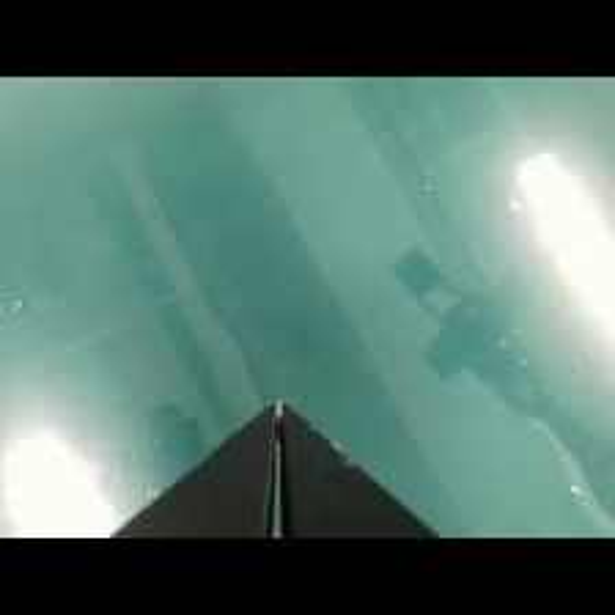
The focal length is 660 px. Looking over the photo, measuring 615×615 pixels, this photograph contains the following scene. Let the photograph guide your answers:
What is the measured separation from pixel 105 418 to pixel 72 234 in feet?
0.389

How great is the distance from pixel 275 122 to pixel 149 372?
192 mm

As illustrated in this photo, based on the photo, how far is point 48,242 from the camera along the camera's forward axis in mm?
416

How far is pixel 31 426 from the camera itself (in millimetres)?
394

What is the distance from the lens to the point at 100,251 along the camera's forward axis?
1.378 ft

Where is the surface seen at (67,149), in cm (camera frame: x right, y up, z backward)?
(-14.2, 11.0, -42.8)

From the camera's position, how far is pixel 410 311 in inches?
17.59

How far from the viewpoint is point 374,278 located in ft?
1.467

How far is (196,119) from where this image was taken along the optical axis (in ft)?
1.463

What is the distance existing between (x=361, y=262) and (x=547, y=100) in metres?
0.201

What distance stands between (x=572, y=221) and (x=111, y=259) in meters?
0.329

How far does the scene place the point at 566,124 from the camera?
498 mm

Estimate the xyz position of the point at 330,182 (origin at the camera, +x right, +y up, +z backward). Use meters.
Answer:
(0.030, 0.094, -0.455)

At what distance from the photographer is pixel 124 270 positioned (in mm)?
420

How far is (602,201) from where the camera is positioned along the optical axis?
49.1 centimetres

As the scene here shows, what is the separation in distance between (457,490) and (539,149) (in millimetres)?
257

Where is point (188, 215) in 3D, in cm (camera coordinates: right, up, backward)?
(-6.5, 6.7, -43.3)

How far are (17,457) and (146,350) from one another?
0.098m
